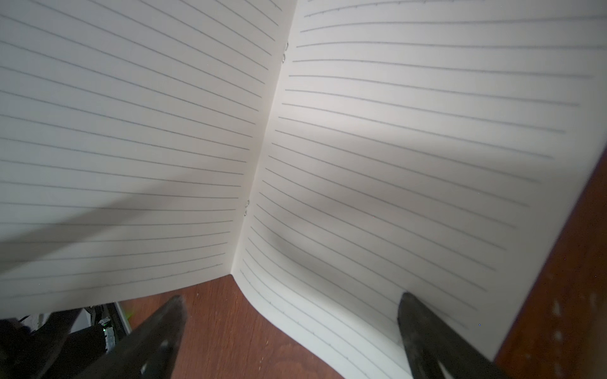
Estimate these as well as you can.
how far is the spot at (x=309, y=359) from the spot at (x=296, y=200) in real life 3.4 in.
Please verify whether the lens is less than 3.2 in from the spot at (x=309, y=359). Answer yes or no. No.
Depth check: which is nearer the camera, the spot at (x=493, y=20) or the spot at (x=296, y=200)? The spot at (x=493, y=20).
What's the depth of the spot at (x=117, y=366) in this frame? 2.4 in.
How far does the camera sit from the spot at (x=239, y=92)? 5.1 in.
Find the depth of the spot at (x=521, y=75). 2.9 in.
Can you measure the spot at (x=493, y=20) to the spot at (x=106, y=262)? 8.2 in.
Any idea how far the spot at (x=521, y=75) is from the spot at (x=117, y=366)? 6.1 in.
